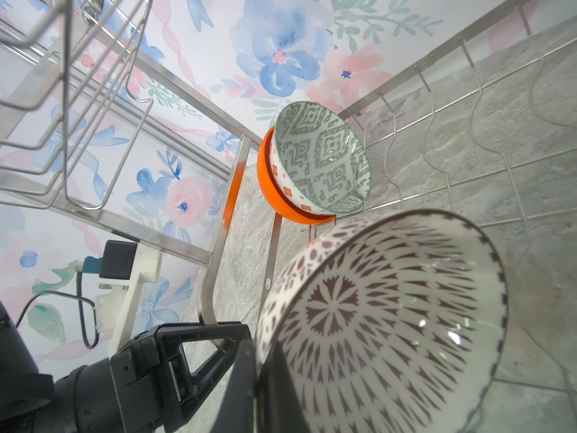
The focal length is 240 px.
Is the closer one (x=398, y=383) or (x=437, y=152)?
(x=398, y=383)

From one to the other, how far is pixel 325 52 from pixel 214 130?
317 millimetres

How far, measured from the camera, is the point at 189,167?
662 millimetres

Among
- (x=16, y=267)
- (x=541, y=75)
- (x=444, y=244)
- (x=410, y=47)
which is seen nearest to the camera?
(x=444, y=244)

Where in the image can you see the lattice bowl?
(381,318)

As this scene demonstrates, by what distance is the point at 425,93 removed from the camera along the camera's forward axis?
323mm

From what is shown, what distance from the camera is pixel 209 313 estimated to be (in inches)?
8.43

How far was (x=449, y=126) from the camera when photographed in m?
0.284

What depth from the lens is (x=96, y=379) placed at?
161 mm

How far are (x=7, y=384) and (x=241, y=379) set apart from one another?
0.176 m

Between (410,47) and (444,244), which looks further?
(410,47)

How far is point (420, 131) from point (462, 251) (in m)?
0.227

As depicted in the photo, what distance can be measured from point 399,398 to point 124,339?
0.616 feet

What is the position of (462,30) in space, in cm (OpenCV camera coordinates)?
(18.2, -18.6, 28.6)

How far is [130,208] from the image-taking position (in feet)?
1.815

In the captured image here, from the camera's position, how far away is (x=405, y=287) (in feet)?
0.459

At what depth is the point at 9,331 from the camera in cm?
13.8

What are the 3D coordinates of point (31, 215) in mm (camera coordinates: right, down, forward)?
(-517, -3, 426)
